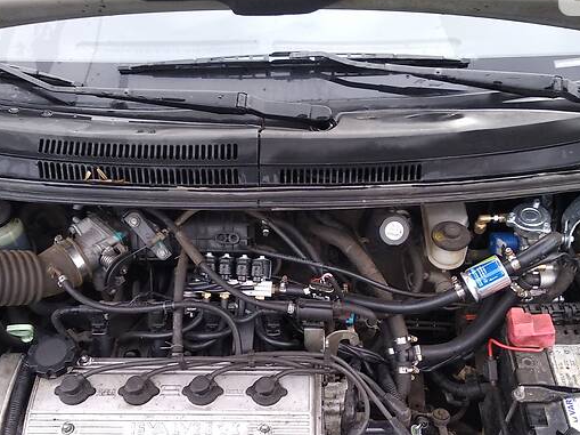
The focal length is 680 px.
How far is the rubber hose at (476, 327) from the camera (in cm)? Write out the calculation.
Endpoints: (418, 361), (518, 300)
True size ≈ 17.3 cm
Size in the image = √((518 − 418)² + (361 − 300)²) = 117 px
Distance = focal length × true size / size in the image = 680 × 17.3 / 117 = 100.5 cm
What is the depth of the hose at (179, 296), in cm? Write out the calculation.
Endpoints: (182, 248), (176, 357)
True size ≈ 15.9 cm
Size in the image = √((182 − 176)² + (357 − 248)²) = 109 px
Distance = focal length × true size / size in the image = 680 × 15.9 / 109 = 99.2 cm
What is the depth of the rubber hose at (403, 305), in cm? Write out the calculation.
Endpoints: (345, 302), (464, 295)
True size ≈ 17.4 cm
Size in the image = √((464 − 345)² + (302 − 295)²) = 119 px
Distance = focal length × true size / size in the image = 680 × 17.4 / 119 = 99.4 cm
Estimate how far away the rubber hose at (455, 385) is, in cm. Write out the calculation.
Endpoints: (429, 374), (488, 388)
True size ≈ 9.3 cm
Size in the image = √((488 − 429)² + (388 − 374)²) = 61 px
Distance = focal length × true size / size in the image = 680 × 9.3 / 61 = 103.7 cm
